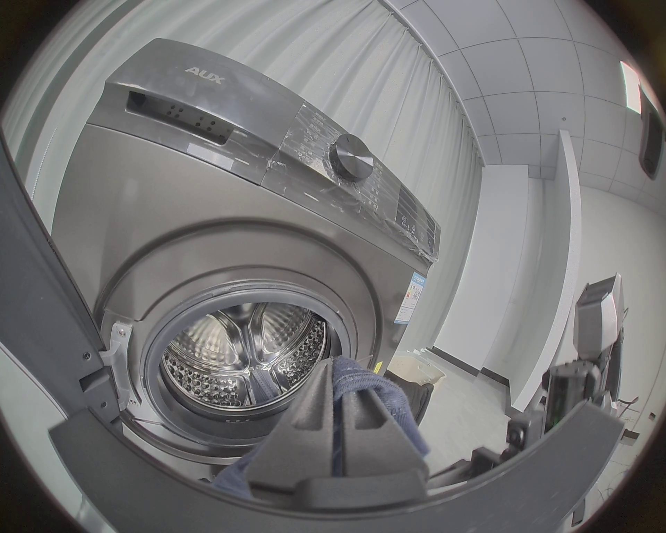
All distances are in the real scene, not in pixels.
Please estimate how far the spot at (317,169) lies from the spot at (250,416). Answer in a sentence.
The spot at (317,169) and the spot at (250,416) are 45.7 cm apart.
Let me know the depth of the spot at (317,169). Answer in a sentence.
From the lens, the spot at (317,169) is about 17.9 cm away.
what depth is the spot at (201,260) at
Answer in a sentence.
The distance from the camera to the spot at (201,260) is 15.6 cm.
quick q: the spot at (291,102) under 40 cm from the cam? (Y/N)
Y
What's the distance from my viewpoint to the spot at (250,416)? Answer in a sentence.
The camera is separated from the spot at (250,416) by 28.4 cm.
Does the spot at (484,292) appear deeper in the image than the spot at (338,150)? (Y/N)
Y
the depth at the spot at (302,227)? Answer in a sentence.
The spot at (302,227) is at a depth of 19.8 cm.
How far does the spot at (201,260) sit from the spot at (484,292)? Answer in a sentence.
The distance separating the spot at (484,292) and the spot at (201,260) is roughly 263.5 cm.
